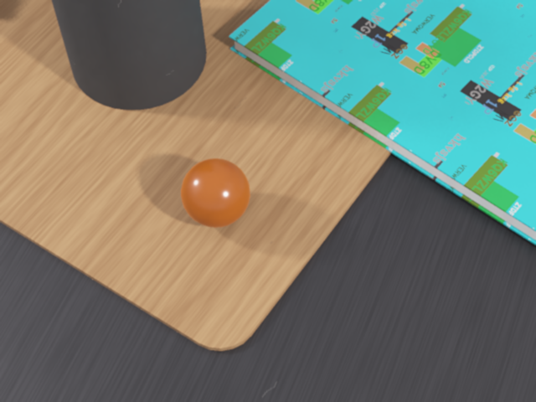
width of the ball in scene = 0.030 m
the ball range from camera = 0.470 m
